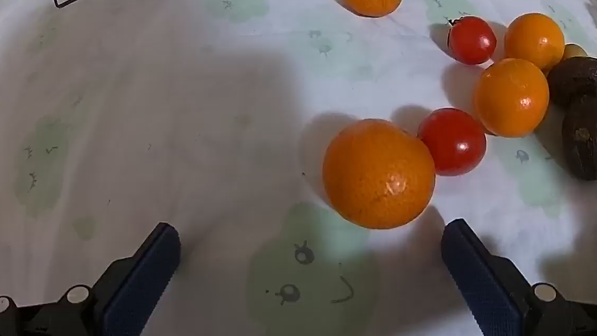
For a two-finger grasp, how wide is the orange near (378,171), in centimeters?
roughly 3.7 cm

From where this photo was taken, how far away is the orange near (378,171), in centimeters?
roughly 9.2 cm

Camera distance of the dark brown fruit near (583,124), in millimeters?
roughly 111 mm

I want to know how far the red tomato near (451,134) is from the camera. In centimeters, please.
roughly 11.2 cm

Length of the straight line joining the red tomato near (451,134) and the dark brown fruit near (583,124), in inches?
roughly 2.9 in

